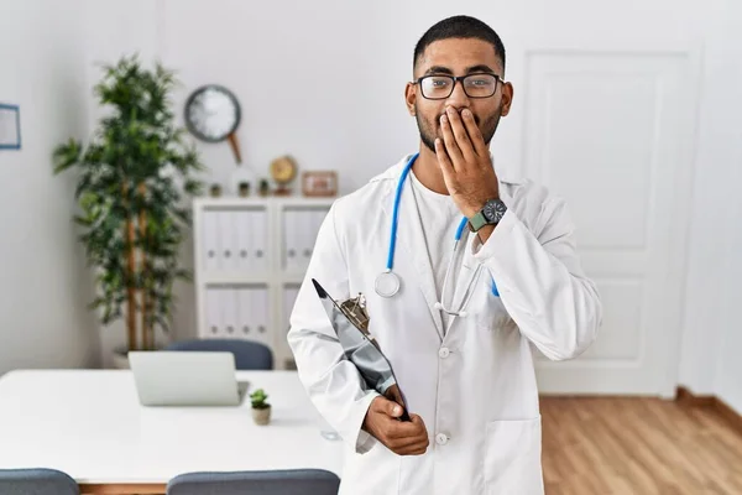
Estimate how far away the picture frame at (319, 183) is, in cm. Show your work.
Edge pixels: (301, 183), (338, 183)
Physical size: about 22.7 cm
Size in the image = 338 - 301 = 37 px
Focal length: about 650 px
Depth = focal length * physical size / size in the image = 650 * 22.7 / 37 = 398.8 cm
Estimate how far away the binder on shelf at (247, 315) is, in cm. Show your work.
Edge pixels: (244, 288), (249, 336)
Physical size: about 28.3 cm
Size in the image = sqrt((249 - 244)^2 + (336 - 288)^2) = 48 px
Depth = focal length * physical size / size in the image = 650 * 28.3 / 48 = 383.2 cm
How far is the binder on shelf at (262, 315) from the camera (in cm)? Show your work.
Edge pixels: (261, 288), (263, 342)
Physical size: about 32.6 cm
Size in the image = sqrt((263 - 261)^2 + (342 - 288)^2) = 54 px
Depth = focal length * physical size / size in the image = 650 * 32.6 / 54 = 392.4 cm
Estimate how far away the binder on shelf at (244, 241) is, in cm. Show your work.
Edge pixels: (245, 211), (245, 271)
Physical size: about 35.5 cm
Size in the image = 271 - 211 = 60 px
Depth = focal length * physical size / size in the image = 650 * 35.5 / 60 = 384.6 cm
